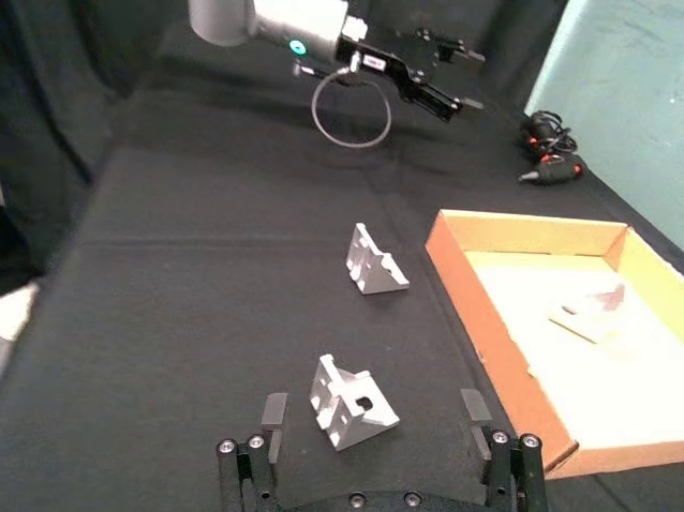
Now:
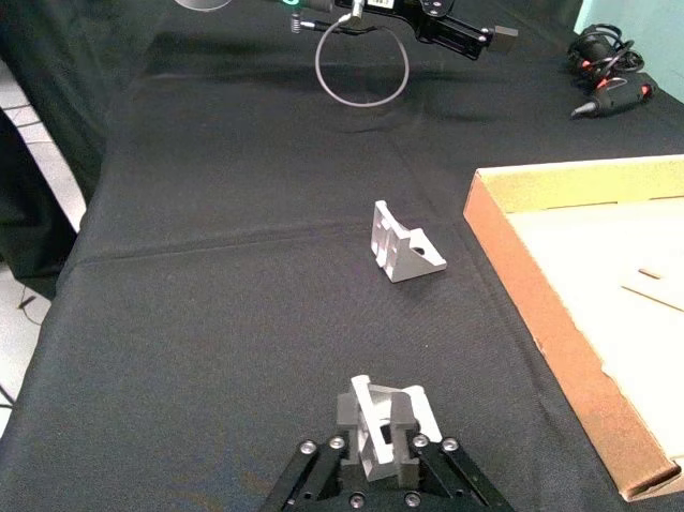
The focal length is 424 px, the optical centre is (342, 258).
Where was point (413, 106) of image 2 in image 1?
[390, 153]
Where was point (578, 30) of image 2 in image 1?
[528, 113]
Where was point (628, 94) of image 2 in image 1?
[564, 170]
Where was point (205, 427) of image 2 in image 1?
[193, 394]
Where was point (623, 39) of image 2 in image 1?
[563, 125]
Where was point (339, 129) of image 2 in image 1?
[323, 162]
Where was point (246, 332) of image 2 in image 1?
[233, 320]
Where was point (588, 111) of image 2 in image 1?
[532, 179]
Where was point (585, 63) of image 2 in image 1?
[533, 140]
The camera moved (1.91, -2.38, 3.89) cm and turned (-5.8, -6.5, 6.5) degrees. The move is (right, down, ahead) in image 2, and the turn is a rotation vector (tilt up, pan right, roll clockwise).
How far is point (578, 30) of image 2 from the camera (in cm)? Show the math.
In image 1: (528, 113)
Lens distortion: small
Corrected for the turn = (528, 113) rotated by (5.8, 6.5, -6.5) degrees = (576, 27)
Shift in y = 27 - 30 = -3 px, too small to triangulate
Depth: about 95.6 cm
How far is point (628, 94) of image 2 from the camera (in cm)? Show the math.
In image 1: (564, 170)
Lens distortion: small
Corrected for the turn = (564, 170) rotated by (5.8, 6.5, -6.5) degrees = (622, 86)
Shift in y = 86 - 94 = -8 px, too small to triangulate
Depth: about 43.3 cm
